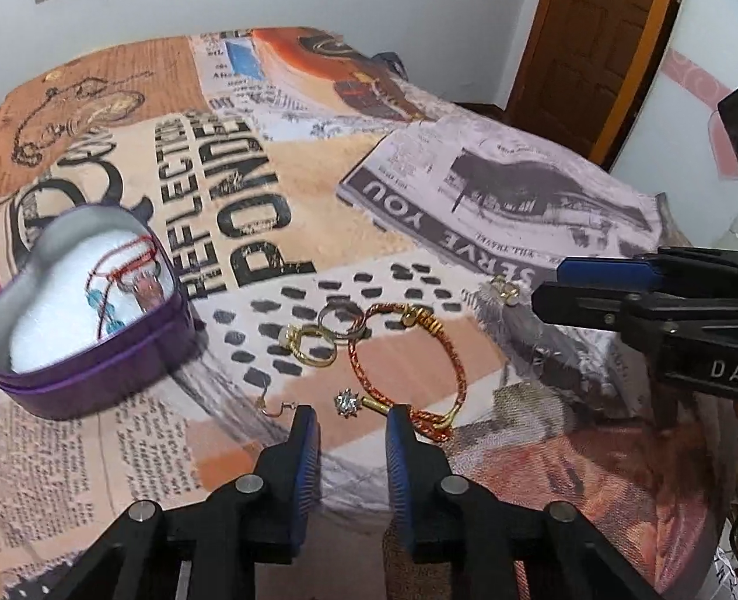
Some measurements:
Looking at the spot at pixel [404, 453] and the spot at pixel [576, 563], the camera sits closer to the spot at pixel [576, 563].
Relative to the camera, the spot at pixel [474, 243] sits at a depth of 0.23 m.
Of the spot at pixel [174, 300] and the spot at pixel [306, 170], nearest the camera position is the spot at pixel [174, 300].
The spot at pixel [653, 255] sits 0.14 m from the camera.
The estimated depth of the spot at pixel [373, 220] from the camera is 0.21 m.
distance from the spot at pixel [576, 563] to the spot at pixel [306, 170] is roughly 0.23 m
